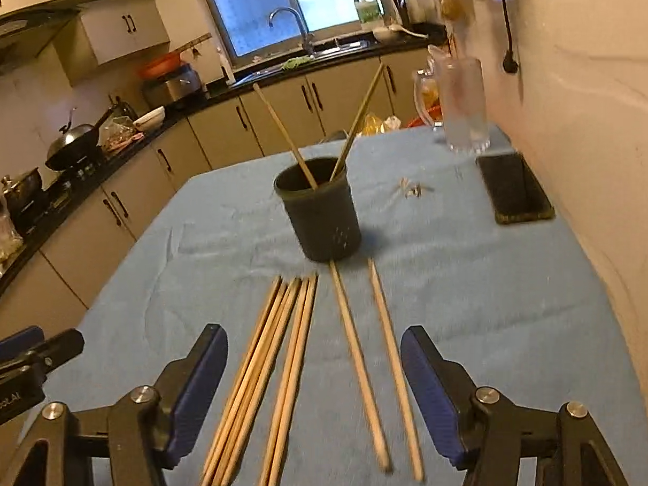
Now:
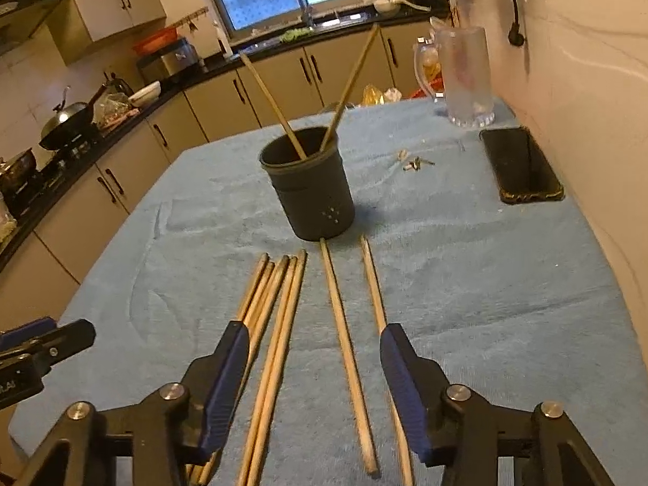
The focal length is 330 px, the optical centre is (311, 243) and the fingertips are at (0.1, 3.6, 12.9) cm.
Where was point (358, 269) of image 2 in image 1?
[366, 288]
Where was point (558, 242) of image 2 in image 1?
[551, 258]
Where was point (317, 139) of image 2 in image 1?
[327, 169]
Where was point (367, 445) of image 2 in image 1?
[379, 445]
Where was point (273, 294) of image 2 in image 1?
[287, 312]
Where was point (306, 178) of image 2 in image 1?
[317, 205]
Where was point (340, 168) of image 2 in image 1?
[348, 195]
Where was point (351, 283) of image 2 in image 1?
[359, 300]
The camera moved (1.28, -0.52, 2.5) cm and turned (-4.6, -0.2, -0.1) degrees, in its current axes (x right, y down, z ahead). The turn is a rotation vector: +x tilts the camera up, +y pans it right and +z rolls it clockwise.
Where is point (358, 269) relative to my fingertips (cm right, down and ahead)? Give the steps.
Same point in image 1: (366, 288)
Lens distortion: small
With the camera's turn undone = (366, 288) rotated by (4.6, 0.2, 0.1) degrees = (367, 261)
Disparity in x = 367 − 358 = 9 px, too small to triangulate
Depth by eye ≈ 30.3 cm
Right of the camera = (x − centre x) × depth ÷ focal length = (358 − 311) × 30.3 ÷ 330 = 4.3 cm
Down from the camera = (y − centre y) × depth ÷ focal length = (269 − 243) × 30.3 ÷ 330 = 2.4 cm
From the fingertips = (right, down, depth) − fingertips = (4.3, 2.4, 30.3) − (0.1, 3.6, 12.9) = (4.2, -1.2, 17.4) cm
If I closed now, would that point be between the fingertips? no
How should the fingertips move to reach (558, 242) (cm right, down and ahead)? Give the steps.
Same point in image 1: (551, 258)
Lens distortion: too large to triangulate
Depth by eye ≈ 24.5 cm
Right of the camera ≈ 23.1 cm
Down from the camera ≈ -0.1 cm
From the fingertips = (right, down, depth) − fingertips = (23.1, -0.1, 24.5) − (0.1, 3.6, 12.9) = (23.0, -3.7, 11.6) cm
If I closed now, would that point be between the fingertips? no
